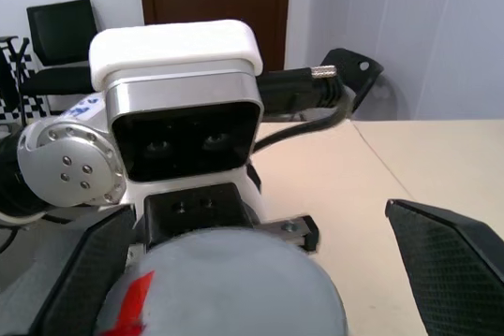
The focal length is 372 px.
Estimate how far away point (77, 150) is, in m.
0.207
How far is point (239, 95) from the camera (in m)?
0.101
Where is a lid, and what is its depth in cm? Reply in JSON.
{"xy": [223, 319], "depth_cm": 6.9}
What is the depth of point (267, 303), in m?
0.072
